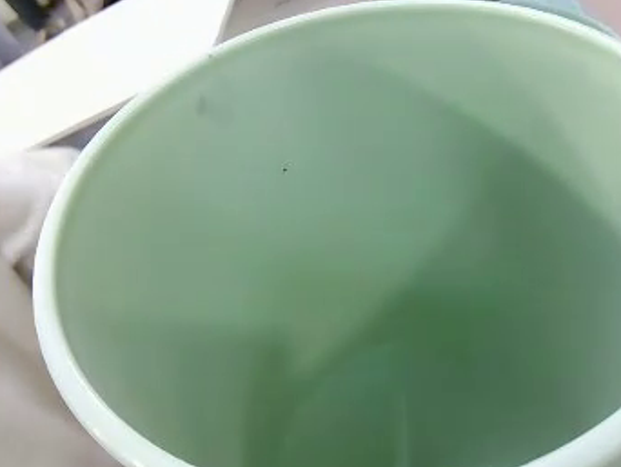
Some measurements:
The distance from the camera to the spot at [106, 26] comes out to 163cm.
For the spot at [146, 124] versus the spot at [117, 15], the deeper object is the spot at [117, 15].
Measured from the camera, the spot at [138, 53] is 137cm away.
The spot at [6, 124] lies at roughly 151cm from the camera.
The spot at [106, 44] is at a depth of 152cm.
